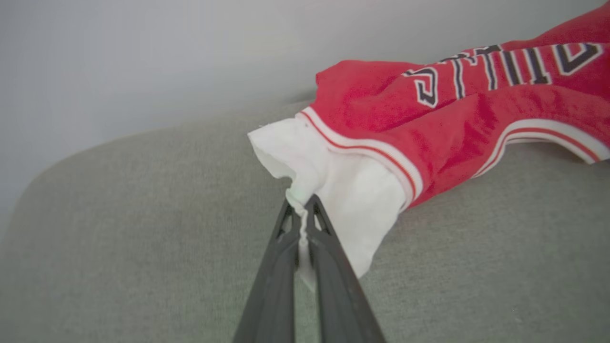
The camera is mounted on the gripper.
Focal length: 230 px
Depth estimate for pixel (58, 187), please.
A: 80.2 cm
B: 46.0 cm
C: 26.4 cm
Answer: C: 26.4 cm
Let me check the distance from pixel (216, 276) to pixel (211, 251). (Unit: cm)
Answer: 2.2 cm
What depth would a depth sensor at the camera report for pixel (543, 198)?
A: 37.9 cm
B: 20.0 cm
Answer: B: 20.0 cm
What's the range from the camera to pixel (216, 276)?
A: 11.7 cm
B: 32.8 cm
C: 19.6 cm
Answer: C: 19.6 cm
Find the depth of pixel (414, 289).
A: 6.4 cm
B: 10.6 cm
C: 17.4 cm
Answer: C: 17.4 cm
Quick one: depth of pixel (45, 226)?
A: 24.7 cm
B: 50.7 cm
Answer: A: 24.7 cm
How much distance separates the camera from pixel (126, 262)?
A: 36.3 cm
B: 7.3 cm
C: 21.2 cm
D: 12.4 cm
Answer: C: 21.2 cm
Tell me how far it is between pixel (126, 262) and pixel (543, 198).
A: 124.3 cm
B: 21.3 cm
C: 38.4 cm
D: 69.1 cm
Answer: C: 38.4 cm
